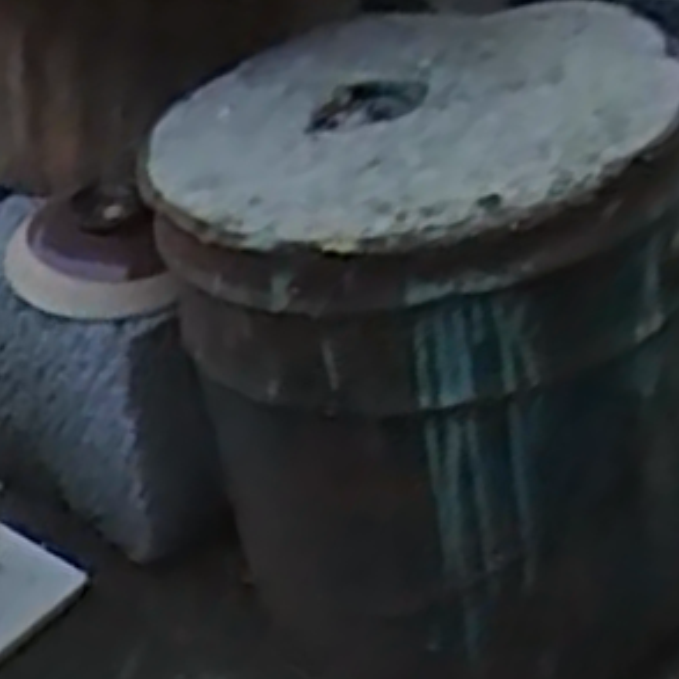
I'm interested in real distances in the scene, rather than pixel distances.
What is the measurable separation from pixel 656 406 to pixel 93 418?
345mm

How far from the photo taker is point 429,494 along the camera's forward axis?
811 millimetres

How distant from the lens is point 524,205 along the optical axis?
755 mm

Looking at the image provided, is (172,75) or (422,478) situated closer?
(422,478)

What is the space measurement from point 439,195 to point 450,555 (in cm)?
18.8

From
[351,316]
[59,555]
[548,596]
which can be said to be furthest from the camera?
[59,555]

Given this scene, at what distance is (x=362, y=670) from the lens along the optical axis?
2.978ft

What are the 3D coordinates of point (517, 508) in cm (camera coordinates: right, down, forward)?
(8.8, 8.4, 81.4)

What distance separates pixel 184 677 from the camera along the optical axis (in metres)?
0.97

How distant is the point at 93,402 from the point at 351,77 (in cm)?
24.8

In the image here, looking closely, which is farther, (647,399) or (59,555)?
(59,555)

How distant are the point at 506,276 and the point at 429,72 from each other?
0.555ft

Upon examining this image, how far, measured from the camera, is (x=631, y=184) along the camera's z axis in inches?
30.77

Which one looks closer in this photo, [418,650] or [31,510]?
[418,650]

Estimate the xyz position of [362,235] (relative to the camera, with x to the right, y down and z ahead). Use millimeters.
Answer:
(10, -48, 755)

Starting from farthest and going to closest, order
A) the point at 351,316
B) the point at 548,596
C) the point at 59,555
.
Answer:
the point at 59,555 → the point at 548,596 → the point at 351,316

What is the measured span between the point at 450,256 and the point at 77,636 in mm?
402

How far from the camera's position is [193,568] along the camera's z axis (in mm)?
1012

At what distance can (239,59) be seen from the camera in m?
0.93

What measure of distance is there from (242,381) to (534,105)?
199 millimetres

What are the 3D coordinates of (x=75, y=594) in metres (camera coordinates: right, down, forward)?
(-0.167, 0.161, 1.024)

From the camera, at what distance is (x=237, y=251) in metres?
0.77

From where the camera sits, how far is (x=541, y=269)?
76.1 centimetres
